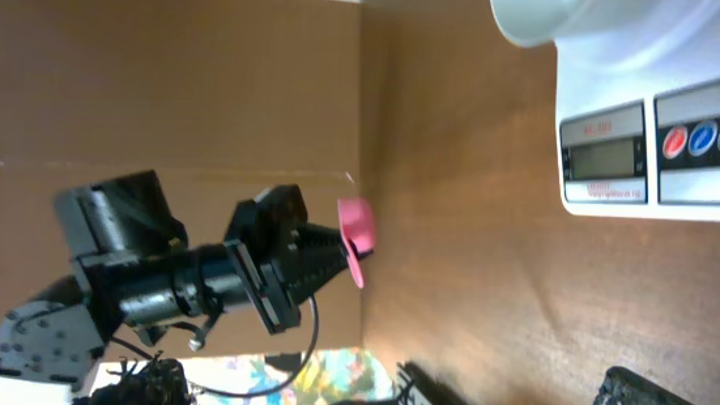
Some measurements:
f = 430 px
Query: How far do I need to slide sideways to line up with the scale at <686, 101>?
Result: 13.7 centimeters to the right.
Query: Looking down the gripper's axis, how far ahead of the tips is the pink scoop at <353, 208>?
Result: About 23.4 centimeters along the axis.
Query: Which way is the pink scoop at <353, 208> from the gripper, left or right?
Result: My answer: left.
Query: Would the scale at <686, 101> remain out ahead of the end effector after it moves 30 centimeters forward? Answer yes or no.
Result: No.
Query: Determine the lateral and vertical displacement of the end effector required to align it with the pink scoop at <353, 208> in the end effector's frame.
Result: It's 3.6 centimeters to the left and 5.1 centimeters down.
